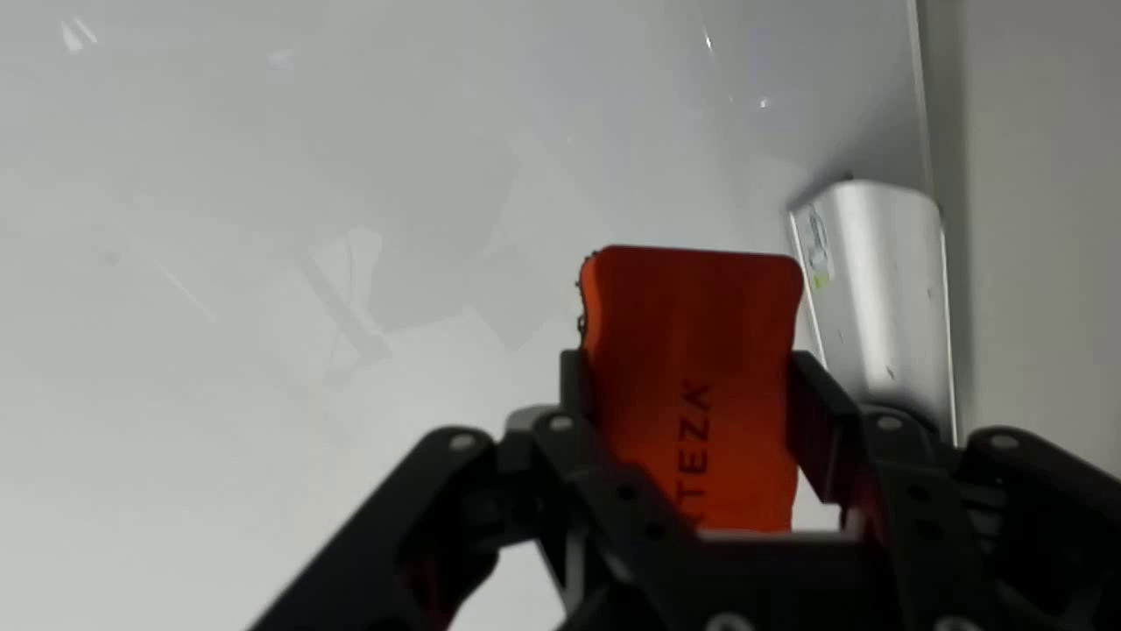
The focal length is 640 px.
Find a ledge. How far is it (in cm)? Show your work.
Location: (880, 280)
Endpoints: (808, 317), (946, 307)
Span in pixels = √((946 - 808)² + (317 - 307)²) = 138 px
Real span ≈ 6.3 cm
Distance from the camera = focal length · real span / span in pixels = 640 · 6.3 / 138 = 29.2 cm
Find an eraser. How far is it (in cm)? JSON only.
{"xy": [701, 350], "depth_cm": 16.0}
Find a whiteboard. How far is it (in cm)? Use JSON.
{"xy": [263, 350], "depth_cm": 30.4}
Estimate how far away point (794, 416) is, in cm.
15.4
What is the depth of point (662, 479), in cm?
16.0
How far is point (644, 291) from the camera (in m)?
0.160
